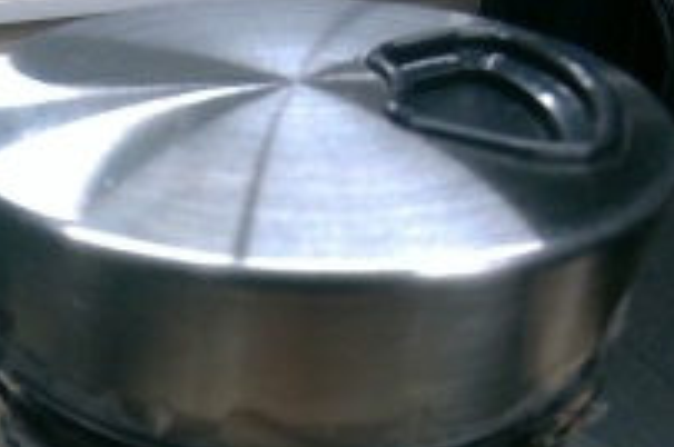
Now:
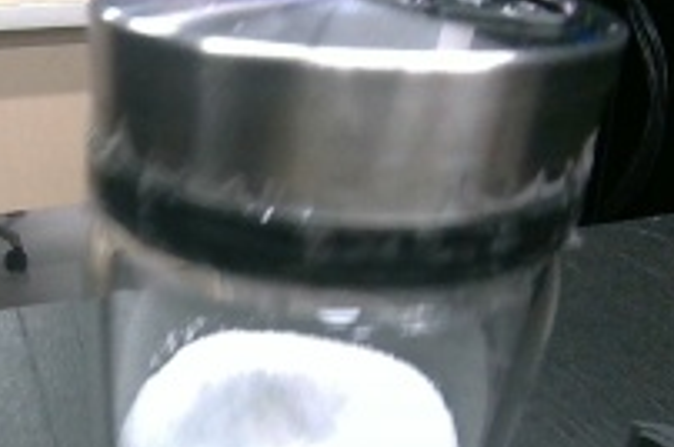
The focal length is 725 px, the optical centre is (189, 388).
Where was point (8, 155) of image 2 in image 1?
hidden
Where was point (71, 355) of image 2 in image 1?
hidden
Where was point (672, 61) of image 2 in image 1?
out of view
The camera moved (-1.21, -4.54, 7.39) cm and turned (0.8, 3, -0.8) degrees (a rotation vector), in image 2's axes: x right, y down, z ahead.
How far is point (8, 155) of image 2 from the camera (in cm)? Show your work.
In image 1: hidden, so can't triangulate
Estimated depth: about 154.1 cm
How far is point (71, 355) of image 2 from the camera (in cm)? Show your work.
In image 1: hidden, so can't triangulate
Estimated depth: about 21.6 cm
